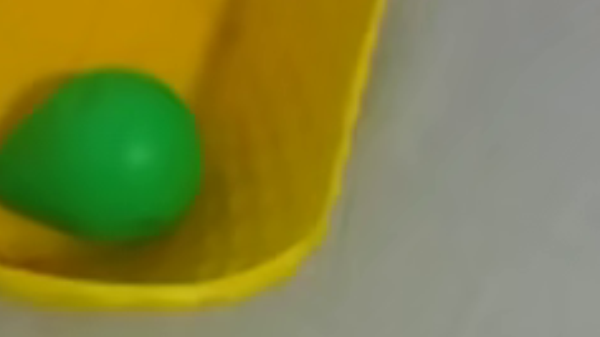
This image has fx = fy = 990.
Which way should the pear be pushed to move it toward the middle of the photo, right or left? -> right
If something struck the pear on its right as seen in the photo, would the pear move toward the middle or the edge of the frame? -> the edge
